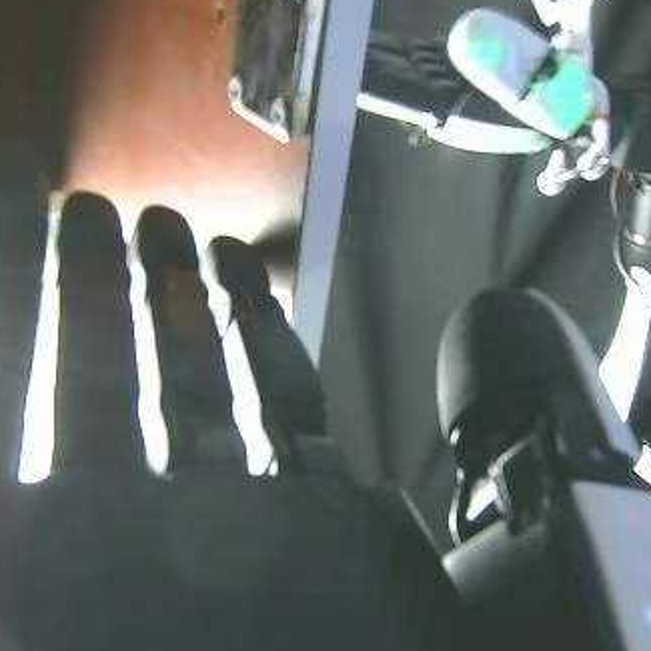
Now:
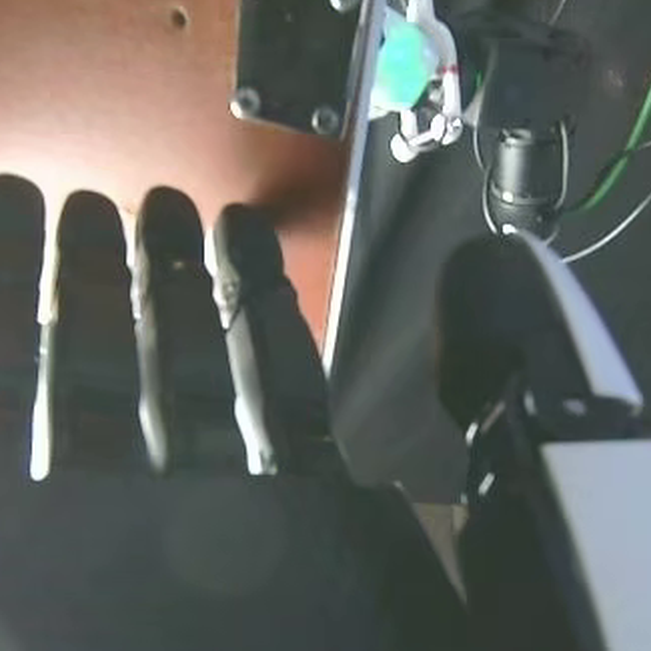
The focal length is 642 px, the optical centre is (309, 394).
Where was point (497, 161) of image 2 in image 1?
[633, 205]
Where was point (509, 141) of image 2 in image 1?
[646, 187]
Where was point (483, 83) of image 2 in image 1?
[630, 131]
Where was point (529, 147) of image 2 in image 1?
out of view
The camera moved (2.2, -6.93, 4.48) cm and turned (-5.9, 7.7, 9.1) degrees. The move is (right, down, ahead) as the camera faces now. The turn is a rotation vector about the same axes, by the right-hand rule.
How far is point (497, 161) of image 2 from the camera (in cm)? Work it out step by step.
In image 1: (633, 205)
Lens distortion: too large to triangulate
Depth: about 49.4 cm
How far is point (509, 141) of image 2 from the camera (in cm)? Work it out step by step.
In image 1: (646, 187)
Lens distortion: too large to triangulate
Depth: about 47.9 cm
